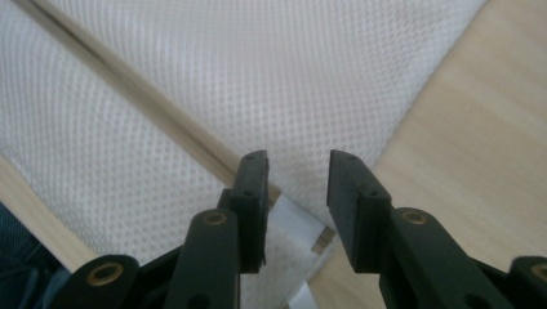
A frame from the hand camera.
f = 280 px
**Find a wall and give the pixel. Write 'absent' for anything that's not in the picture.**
absent

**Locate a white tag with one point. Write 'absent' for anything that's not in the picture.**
289,237

